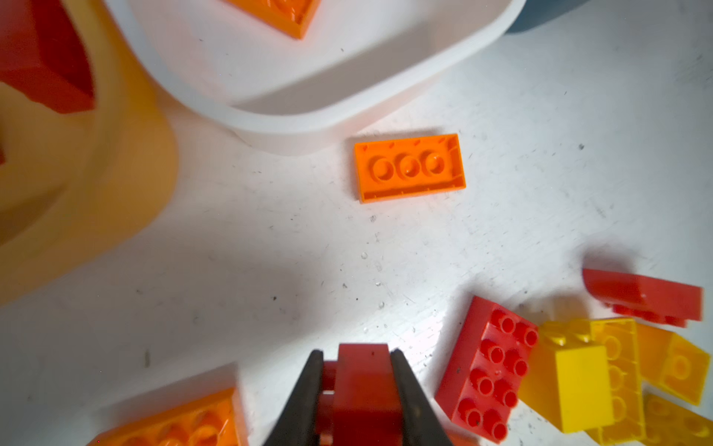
(1) What's the span of the orange brick near [417, 166] along its longest direction? I need it in mm. Roughly is fine.
Solution: It comes to about 64 millimetres.
(2) Camera distance of the adjoining white tub near [295, 93]? I need it in mm. Roughly is fine.
Solution: About 148 millimetres.
(3) In three-dimensional space, how far apart are the orange brick near [417, 166] and the yellow tub near [90, 168]? I need it in mm. Roughly is fine.
Solution: Best guess: 139 millimetres.
